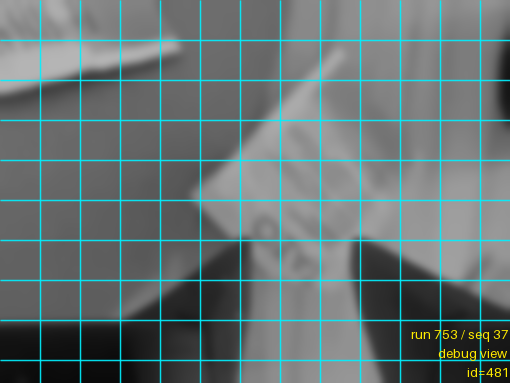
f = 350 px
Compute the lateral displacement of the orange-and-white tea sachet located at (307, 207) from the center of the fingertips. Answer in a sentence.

For the fingers to line up with the orange-and-white tea sachet located at (307, 207), the hand should shift 0.3 centimeters right.

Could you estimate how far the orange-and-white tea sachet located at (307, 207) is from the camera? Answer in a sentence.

The depth of the orange-and-white tea sachet located at (307, 207) is 13.7 centimeters.

